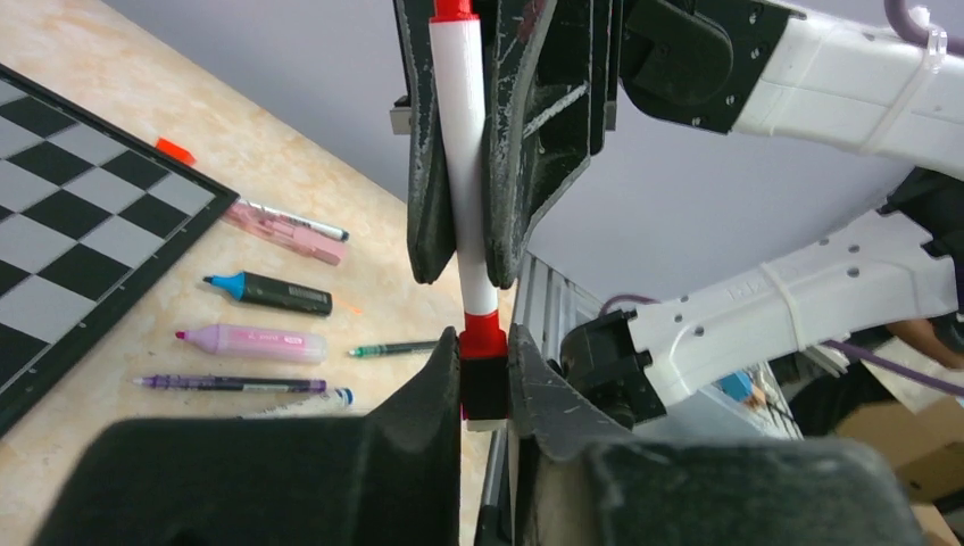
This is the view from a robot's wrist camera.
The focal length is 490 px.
Prompt: How far sideways must you move the gripper to be aligned with the white pen seen at (332, 232), in cm? No need to be exact. Format: JSON Positive means right.
Response: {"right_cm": -16}

Prompt: How far must I push the gripper forward so the fingertips line up with the white pen seen at (332, 232), in cm? No need to be exact. Format: JSON
Response: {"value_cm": 26}

